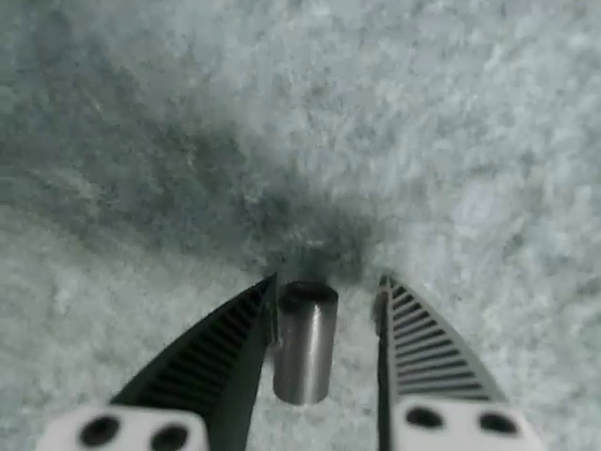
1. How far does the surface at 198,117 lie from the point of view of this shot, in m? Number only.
0.123
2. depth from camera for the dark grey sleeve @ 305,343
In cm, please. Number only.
11.5
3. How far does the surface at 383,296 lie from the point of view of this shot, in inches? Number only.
4.6
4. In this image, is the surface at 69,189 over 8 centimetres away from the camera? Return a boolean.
true
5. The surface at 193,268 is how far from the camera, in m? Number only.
0.132
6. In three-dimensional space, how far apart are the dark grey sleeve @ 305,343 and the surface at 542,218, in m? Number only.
0.077
